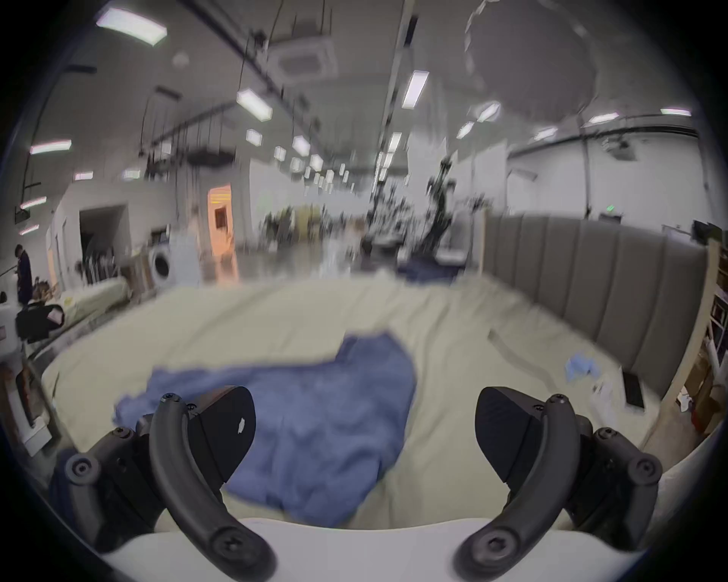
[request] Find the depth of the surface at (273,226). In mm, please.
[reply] 6916 mm.
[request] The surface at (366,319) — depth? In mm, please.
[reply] 668 mm.
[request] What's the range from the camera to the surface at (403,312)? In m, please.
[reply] 0.704 m.
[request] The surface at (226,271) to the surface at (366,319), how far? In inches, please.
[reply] 173.3 in.
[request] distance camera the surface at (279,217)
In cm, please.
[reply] 693.8 cm.
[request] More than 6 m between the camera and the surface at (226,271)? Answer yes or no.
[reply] No.
